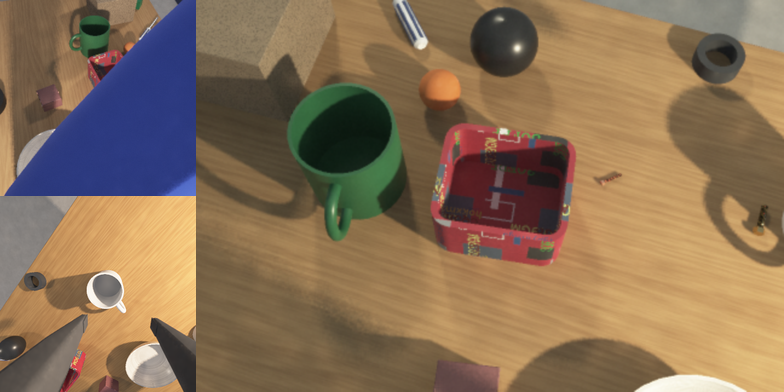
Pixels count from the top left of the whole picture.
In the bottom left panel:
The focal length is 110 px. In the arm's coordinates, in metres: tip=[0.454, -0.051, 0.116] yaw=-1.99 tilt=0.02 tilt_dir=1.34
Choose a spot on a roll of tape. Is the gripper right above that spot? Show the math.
Roll of tape: at (30, 283)
Spot straight below the gripper: (117, 288)
Offset right in the picture ≈ -0.237 m
Offset up in the picture ≈ 0.003 m
Picture right, in the arm's axes = (cos(yaw), sin(yaw)) = (cos(-1.99), sin(-1.99)) = (-0.407, -0.913)
Picture up, in the arm's axes = (-sin(yaw), cos(yaw)) = (0.913, -0.407)
Move = offset right × picture right + offset up × picture up = -0.237 × (-0.407, -0.913) + 0.003 × (0.913, -0.407) = (0.099, 0.215) m
New position = tip + move = (0.454, -0.051) + (0.099, 0.215) = (0.553, 0.164) m
Distance to move = √(0.099² + 0.215²) = 0.237 m
Lined up (within 0.02 m)? 0.237 ≥ 0.02, so no
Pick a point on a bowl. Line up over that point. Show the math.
Bowl: at (149, 366)
Spot straight below the gripper: (117, 288)
Offset right in the picture ≈ 0.122 m
Offset up in the picture ≈ -0.257 m
Picture right, in the arm's axes = (cos(yaw), sin(yaw)) = (cos(-1.99), sin(-1.99)) = (-0.407, -0.913)
Picture up, in the arm's axes = (-sin(yaw), cos(yaw)) = (0.913, -0.407)
Move = offset right × picture right + offset up × picture up = 0.122 × (-0.407, -0.913) + (-0.257) × (0.913, -0.407) = (-0.284, -0.007) m
New position = tip + move = (0.454, -0.051) + (-0.284, -0.007) = (0.170, -0.058) m
Distance to move = √((-0.284)² + (-0.007)²) = 0.284 m
Lined up already (within 0.02 m)? 0.284 ≥ 0.02, so no
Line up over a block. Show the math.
Block: at (108, 385)
Spot straight below the gripper: (117, 288)
Offset right in the picture ≈ -0.009 m
Offset up in the picture ≈ -0.321 m
Picture right, in the arm's axes = (cos(yaw), sin(yaw)) = (cos(-1.99), sin(-1.99)) = (-0.407, -0.913)
Picture up, in the arm's axes = (-sin(yaw), cos(yaw)) = (0.913, -0.407)
Move = offset right × picture right + offset up × picture up = -0.009 × (-0.407, -0.913) + (-0.321) × (0.913, -0.407) = (-0.289, 0.139) m
New position = tip + move = (0.454, -0.051) + (-0.289, 0.139) = (0.165, 0.088) m
Distance to move = √((-0.289)² + 0.139²) = 0.321 m
Lined up already (within 0.02 m)? 0.321 ≥ 0.02, so no
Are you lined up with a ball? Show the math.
Ball: at (11, 347)
Spot straight below the gripper: (117, 288)
Offset right in the picture ≈ -0.284 m
Offset up in the picture ≈ -0.174 m
Picture right, in the arm's axes = (cos(yaw), sin(yaw)) = (cos(-1.99), sin(-1.99)) = (-0.407, -0.913)
Picture up, in the arm's axes = (-sin(yaw), cos(yaw)) = (0.913, -0.407)
Move = offset right × picture right + offset up × picture up = -0.284 × (-0.407, -0.913) + (-0.174) × (0.913, -0.407) = (-0.043, 0.330) m
New position = tip + move = (0.454, -0.051) + (-0.043, 0.330) = (0.411, 0.279) m
Distance to move = √((-0.043)² + 0.330²) = 0.333 m
Lined up (within 0.02 m)? 0.333 ≥ 0.02, so no
